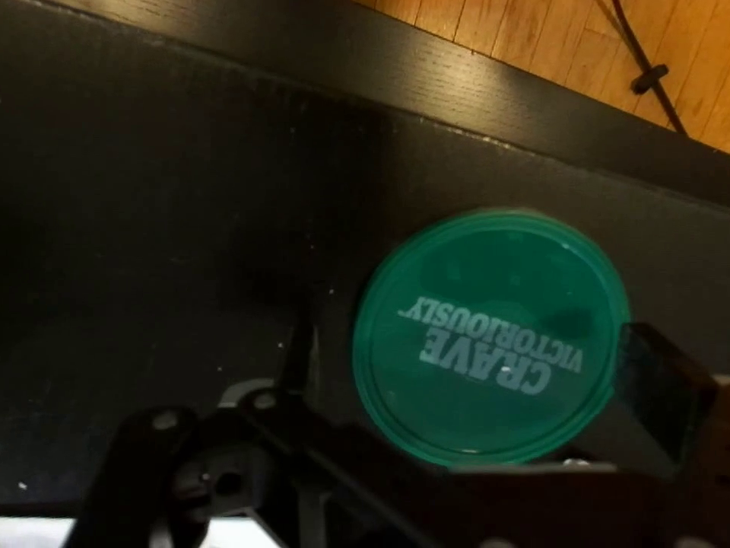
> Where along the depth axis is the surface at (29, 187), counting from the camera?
157 millimetres
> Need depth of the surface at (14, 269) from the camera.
164 millimetres
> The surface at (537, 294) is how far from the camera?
171 millimetres
